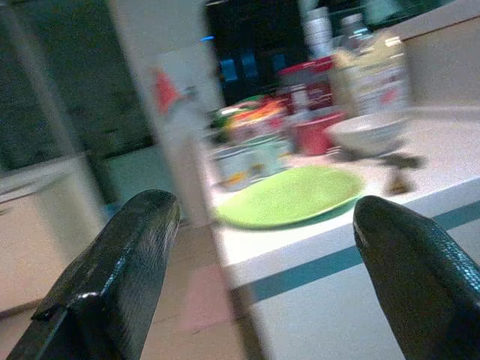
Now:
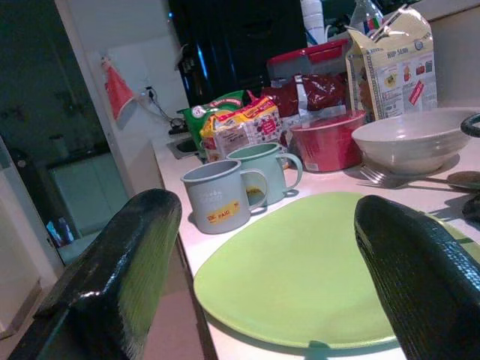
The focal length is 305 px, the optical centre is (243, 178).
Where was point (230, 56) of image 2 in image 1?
[251, 69]
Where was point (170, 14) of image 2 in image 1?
[209, 37]
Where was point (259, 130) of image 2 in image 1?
[268, 125]
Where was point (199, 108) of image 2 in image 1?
[226, 109]
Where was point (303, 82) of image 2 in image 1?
[304, 88]
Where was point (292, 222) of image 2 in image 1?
[280, 184]
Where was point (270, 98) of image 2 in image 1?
[279, 101]
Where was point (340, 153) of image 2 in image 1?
[324, 141]
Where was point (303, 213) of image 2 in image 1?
[287, 178]
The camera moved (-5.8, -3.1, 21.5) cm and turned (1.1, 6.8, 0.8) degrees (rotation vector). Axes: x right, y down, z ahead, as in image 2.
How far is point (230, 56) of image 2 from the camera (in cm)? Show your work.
Match in image 1: (251, 69)
Lens distortion: small
Without the rotation = (251, 69) rotated by (-1.1, -6.8, -0.8) degrees = (213, 75)
Disparity in y = 75 − 56 = 19 px
Pixels from centre = 75 − 178 = -103 px
Depth = (focal length × move down − pixels from centre × move ahead) / disparity = (305 × (-3.1) − (-103) × 21.5) / 19 = (-945.5 − (-2214.5)) / 19 = 1269 / 19 = 66.8 cm
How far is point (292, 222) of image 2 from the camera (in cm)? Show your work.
Match in image 1: (280, 184)
Lens distortion: small
Without the rotation = (280, 184) rotated by (-1.1, -6.8, -0.8) degrees = (244, 190)
Disparity in x = 244 − 292 = -48 px
Pixels from centre = 244 − 243 = 1 px
Depth = (focal length × move right − pixels from centre × move ahead) / disparity = (305 × (-5.8) − 1 × 21.5) / (-48) = (-1769 − 21.5) / (-48) = -1790.5 / (-48) = 37.3 cm
